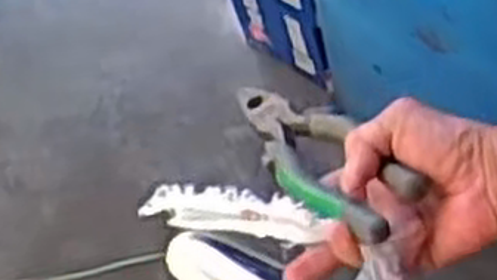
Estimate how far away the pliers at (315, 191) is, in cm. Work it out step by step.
Edges: (240, 106), (387, 220)
Real size across the view ≈ 11.0 cm
Apparent size = √((387 - 240)² + (220 - 106)²) = 186 px
Focal length ≈ 1150 px
Depth = focal length × real size / apparent size = 1150 × 11.0 / 186 = 68.0 cm
